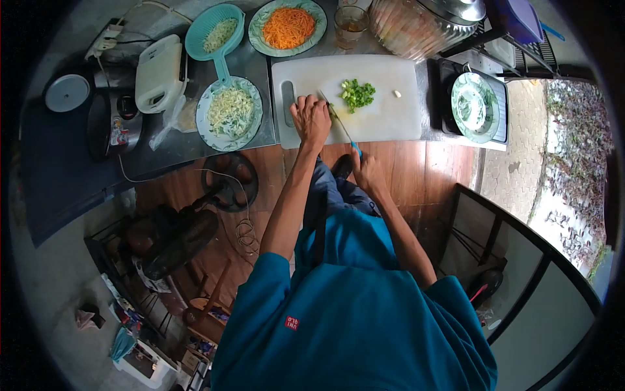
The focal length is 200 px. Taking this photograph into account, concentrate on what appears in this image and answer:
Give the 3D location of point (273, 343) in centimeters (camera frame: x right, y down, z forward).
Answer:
(-5.1, 17.8, 19.4)

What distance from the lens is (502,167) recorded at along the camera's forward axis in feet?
4.048

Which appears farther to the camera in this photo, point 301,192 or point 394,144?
point 394,144

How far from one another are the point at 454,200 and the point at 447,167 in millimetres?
269

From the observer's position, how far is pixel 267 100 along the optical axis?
1.664 ft

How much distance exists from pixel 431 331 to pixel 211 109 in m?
0.699

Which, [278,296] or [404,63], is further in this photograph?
[404,63]

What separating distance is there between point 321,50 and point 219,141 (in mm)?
389

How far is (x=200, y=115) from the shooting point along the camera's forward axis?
482 mm

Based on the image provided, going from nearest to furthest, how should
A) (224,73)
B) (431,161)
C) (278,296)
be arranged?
(278,296)
(224,73)
(431,161)

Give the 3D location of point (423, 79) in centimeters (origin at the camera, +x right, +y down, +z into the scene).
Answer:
(31.1, -33.9, 43.0)

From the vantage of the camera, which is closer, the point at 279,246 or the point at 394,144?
the point at 279,246

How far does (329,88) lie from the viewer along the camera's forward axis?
0.465 metres

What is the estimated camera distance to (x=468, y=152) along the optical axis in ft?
3.867

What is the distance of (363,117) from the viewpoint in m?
0.485

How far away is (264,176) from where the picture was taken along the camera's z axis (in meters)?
1.345

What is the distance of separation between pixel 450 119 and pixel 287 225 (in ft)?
1.707

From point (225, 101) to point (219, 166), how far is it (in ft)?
3.117

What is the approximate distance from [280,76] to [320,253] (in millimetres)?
470

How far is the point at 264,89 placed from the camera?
0.490m

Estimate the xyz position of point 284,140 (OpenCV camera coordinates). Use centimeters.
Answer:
(-8.2, -15.7, 52.1)

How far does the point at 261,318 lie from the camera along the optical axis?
0.751 ft

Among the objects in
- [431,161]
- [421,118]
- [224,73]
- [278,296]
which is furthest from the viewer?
[431,161]
